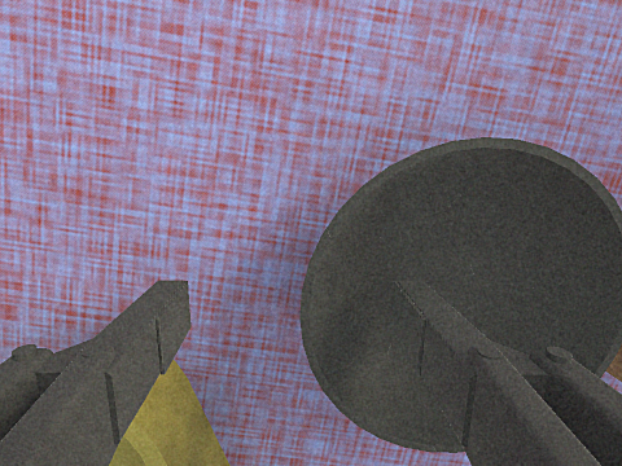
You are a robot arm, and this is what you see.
> Please report the distance between the lens and the bowl at pixel (481, 254). (in millimeters) A rough figure will do.
144
> Quick check: how far is the spot at (468, 122) from the spot at (79, 27) in millimeters? A rough figure will do.
141
> From the viewpoint of this shot, is the spot at (47, 64) under 200 mm away? True or false?
true
> Depth estimate for the spot at (550, 328), please. (in millimeters) A rough figure will do.
143
> If I'm looking through this camera, how far away is the spot at (207, 225) in millimeters? A rough figure will do.
136
> Distance of the spot at (79, 27) from the lens in millimeters? A rough figure will do.
117
> If you stretched a string from the bowl at pixel (481, 254) straight to the spot at (47, 64), how long would it be in millimeters? A rough figure will do.
173
> Taking depth into account, what's the distance between the spot at (207, 225) and the spot at (550, 328) in millimeters? A rough figure will do.
137
